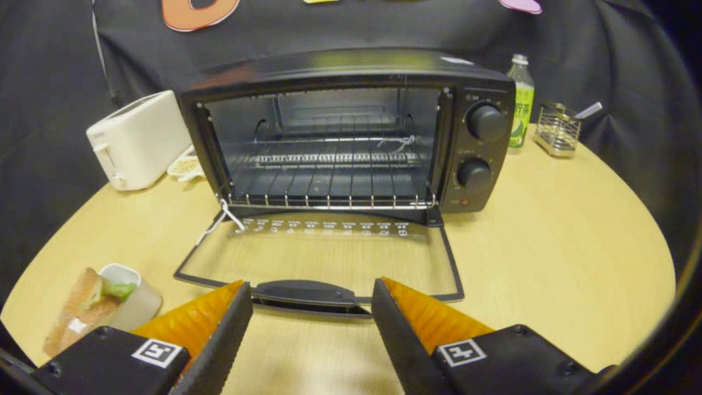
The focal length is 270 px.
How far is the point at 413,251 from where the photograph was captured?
0.953 feet

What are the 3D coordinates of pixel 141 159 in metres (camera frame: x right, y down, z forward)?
(-0.379, -0.077, 0.384)

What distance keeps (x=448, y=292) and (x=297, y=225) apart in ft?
0.66

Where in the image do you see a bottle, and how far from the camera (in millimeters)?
[521, 102], 378 millimeters

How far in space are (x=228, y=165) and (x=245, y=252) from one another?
12.4 centimetres

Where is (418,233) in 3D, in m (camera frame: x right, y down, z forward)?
(0.081, 0.049, 0.313)

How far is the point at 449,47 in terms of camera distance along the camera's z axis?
601mm

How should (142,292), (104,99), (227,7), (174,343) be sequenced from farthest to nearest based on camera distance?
(104,99) → (227,7) → (142,292) → (174,343)

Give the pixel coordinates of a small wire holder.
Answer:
[557,129]

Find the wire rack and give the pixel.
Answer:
(329, 169)

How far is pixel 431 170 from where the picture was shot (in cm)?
27.5

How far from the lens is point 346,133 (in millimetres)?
485

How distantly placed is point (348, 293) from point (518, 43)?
0.87 meters

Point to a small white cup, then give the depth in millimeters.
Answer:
(130, 293), 187 millimeters

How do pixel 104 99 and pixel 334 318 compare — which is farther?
pixel 104 99

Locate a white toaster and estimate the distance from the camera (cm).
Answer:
(134, 138), 35.8 cm

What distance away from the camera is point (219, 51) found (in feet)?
1.98

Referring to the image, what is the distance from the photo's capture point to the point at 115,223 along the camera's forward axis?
328 mm

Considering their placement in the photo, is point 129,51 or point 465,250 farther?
point 129,51

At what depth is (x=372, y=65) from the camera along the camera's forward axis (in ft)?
0.74

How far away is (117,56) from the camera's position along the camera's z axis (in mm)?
536

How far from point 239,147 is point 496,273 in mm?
363

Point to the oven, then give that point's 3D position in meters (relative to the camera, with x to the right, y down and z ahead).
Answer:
(350, 127), at (0.001, -0.153, 0.503)
